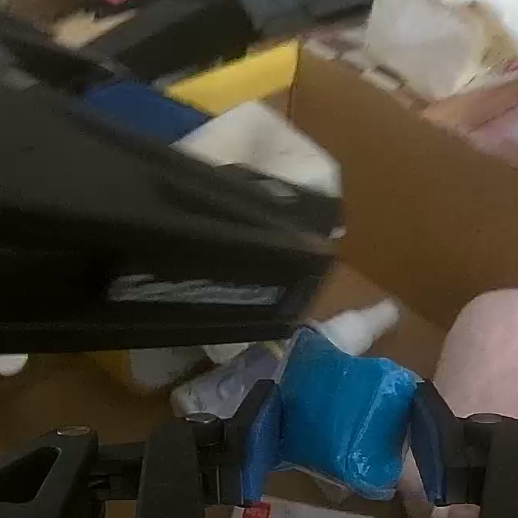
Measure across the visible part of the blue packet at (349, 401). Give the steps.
Real size: about 2.9 cm
Opposite edges: (321, 475), (366, 358)
Size in pixels = sqrt((366 - 321)^2 + (475 - 358)^2) = 125 px
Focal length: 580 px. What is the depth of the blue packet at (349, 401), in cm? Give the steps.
Distance from the camera = focal length * real size / size in pixels = 580 * 2.9 / 125 = 13.5 cm
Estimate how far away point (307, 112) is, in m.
0.294
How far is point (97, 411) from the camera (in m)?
0.246
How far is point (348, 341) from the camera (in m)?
0.265
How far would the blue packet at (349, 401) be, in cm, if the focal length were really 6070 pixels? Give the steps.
Distance from the camera = focal length * real size / size in pixels = 6070 * 2.9 / 125 = 140.8 cm
